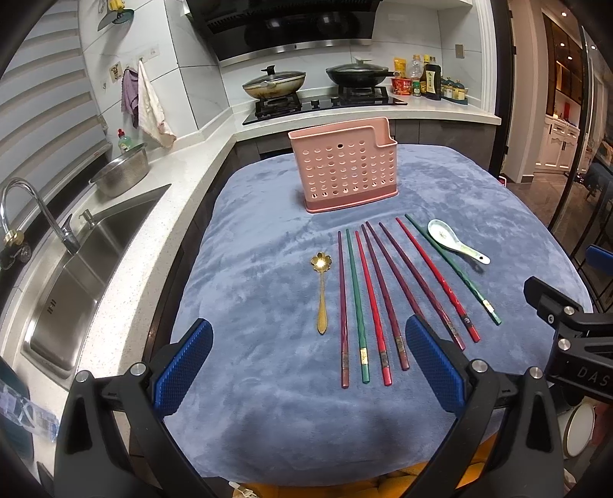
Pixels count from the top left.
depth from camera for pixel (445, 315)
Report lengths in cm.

24.3 centimetres

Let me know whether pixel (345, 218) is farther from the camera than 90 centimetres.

no

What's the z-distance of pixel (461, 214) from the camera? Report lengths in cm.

36.2 centimetres

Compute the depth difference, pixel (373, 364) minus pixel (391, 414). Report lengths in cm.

4.6 centimetres

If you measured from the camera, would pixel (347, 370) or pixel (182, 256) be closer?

pixel (347, 370)

